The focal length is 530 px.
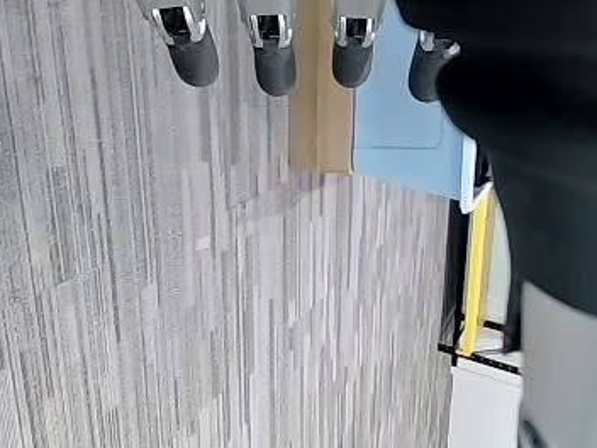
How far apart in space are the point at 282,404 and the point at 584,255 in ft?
4.532

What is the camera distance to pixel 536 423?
76 millimetres

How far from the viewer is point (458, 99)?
0.065m

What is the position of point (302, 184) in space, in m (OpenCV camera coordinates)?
(0.010, -0.096, 1.258)

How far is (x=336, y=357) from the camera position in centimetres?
162.1

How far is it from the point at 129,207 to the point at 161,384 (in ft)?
1.100

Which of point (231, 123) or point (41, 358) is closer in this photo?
point (41, 358)

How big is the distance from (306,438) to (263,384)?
0.365 meters

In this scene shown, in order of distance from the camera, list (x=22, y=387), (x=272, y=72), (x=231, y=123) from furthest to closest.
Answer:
1. (x=231, y=123)
2. (x=22, y=387)
3. (x=272, y=72)

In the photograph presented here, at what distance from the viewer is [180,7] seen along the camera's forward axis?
13.8 centimetres

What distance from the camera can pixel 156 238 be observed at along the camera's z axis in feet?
2.867

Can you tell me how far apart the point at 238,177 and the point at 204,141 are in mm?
127

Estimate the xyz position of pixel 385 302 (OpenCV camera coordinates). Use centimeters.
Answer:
(31.7, 28.4, 194.2)

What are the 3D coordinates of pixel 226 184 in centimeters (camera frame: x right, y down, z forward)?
(-13.6, -7.6, 99.9)

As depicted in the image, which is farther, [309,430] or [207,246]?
[309,430]

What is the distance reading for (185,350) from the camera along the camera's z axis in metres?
0.988

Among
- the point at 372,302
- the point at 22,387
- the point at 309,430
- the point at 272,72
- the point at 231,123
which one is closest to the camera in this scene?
the point at 272,72

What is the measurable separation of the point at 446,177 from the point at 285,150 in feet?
1.157

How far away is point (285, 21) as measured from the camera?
16.2 cm

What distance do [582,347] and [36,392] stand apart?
80.8cm

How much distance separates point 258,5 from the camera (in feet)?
0.494

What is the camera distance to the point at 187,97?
866 mm

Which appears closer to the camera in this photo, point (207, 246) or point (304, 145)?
point (207, 246)
